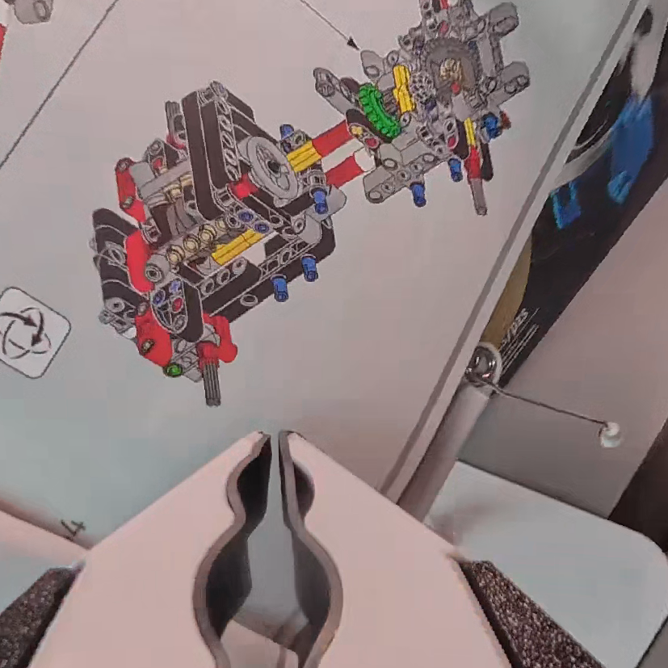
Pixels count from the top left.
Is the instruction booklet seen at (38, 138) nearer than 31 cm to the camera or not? Yes
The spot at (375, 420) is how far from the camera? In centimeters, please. 17.7 cm
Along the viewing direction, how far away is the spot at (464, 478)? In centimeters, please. 36.5 cm
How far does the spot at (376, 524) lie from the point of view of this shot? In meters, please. 0.101 m
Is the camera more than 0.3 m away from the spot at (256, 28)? No
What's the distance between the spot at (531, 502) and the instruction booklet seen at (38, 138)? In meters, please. 0.277 m
